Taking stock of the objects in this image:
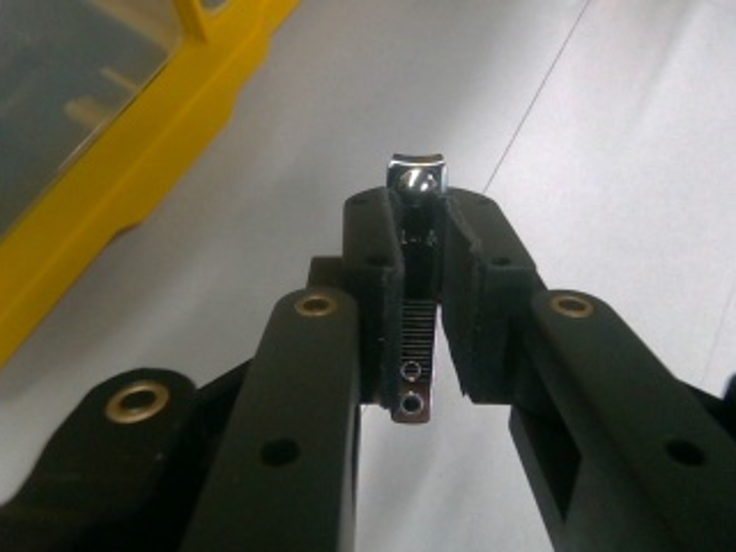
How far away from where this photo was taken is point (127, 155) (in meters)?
0.151

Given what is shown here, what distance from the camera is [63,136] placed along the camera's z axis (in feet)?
0.532

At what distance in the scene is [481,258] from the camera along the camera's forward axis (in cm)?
8.7

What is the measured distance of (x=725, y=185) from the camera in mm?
183

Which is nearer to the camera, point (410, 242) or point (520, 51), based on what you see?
point (410, 242)

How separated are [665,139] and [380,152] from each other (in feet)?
0.365

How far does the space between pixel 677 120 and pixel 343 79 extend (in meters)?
0.132

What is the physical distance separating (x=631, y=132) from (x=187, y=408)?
191 millimetres

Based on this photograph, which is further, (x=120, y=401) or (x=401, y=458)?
(x=401, y=458)

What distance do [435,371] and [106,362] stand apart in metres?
0.102

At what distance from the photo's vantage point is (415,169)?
0.369ft

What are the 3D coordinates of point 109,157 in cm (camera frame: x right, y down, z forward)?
(-7.7, -3.5, 15.0)

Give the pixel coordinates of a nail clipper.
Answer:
(415, 286)

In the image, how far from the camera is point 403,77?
0.193 m

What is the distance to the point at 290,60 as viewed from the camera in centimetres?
19.4

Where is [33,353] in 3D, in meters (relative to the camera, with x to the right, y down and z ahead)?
(-0.104, 0.024, 0.157)

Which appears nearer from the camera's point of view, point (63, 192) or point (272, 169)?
point (63, 192)

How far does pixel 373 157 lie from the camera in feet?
0.595
